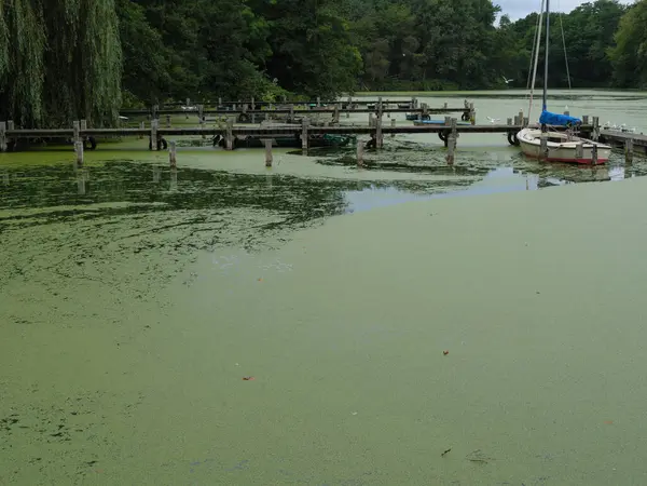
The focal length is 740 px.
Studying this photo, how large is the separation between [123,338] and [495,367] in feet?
10.6

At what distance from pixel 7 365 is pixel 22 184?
11104 mm

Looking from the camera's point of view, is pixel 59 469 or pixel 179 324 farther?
pixel 179 324

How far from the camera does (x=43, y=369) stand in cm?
589

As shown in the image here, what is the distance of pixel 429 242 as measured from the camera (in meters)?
10.3

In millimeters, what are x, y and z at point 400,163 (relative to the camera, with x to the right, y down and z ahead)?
(2217, -2279, 21312)

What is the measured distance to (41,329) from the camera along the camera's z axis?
686cm

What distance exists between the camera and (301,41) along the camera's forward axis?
46.9 meters

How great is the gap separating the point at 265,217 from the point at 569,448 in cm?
844

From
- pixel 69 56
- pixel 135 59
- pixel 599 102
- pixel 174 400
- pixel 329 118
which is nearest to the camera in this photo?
pixel 174 400

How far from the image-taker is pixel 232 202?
1405cm

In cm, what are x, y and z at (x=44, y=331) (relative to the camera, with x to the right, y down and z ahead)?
(-257, 81, 683)

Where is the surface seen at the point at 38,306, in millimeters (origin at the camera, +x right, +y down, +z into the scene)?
(-2914, 645, 7574)

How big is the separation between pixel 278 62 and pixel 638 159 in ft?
100

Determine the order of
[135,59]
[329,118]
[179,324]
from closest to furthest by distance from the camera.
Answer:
[179,324] < [135,59] < [329,118]

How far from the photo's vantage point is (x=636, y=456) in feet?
14.7

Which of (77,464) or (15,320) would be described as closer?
(77,464)

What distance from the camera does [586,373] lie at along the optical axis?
578 centimetres

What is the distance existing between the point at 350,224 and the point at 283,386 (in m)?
6.40

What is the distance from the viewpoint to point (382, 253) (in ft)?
31.8

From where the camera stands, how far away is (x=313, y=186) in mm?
16344

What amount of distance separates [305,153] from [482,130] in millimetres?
6709

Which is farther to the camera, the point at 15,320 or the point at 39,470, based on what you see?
the point at 15,320
